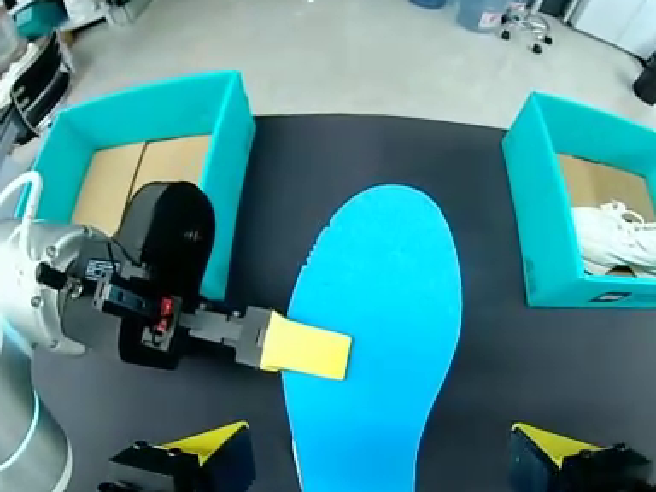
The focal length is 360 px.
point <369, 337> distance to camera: 6.7in
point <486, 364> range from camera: 16.9in
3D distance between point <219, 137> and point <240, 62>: 67.6in
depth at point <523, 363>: 16.8in
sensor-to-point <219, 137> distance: 16.9in
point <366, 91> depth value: 66.1in
